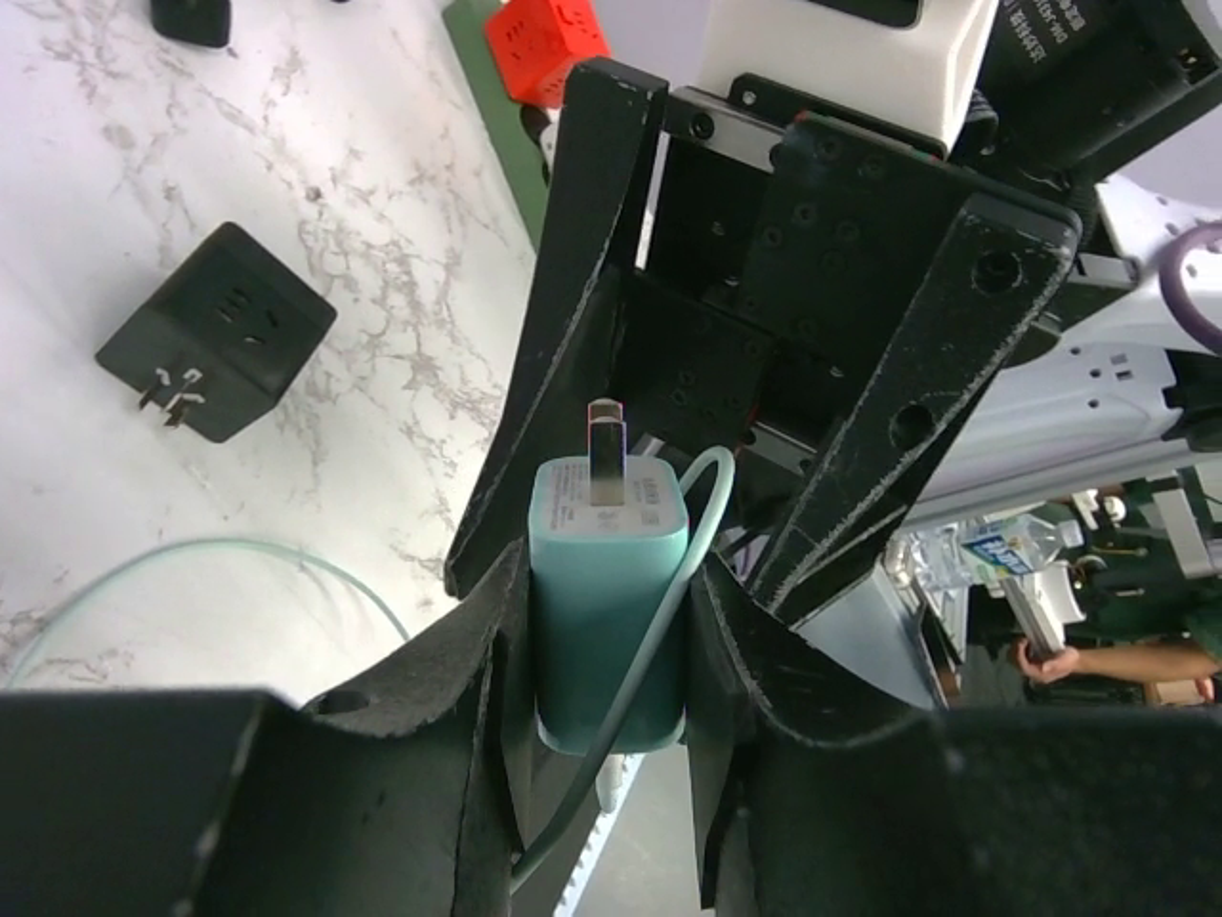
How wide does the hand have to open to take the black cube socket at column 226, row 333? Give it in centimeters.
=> 8.0 cm
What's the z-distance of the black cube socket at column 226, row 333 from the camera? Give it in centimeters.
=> 29.3 cm
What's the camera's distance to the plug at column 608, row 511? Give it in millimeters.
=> 124 mm
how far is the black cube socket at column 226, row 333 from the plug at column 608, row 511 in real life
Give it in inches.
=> 9.3 in
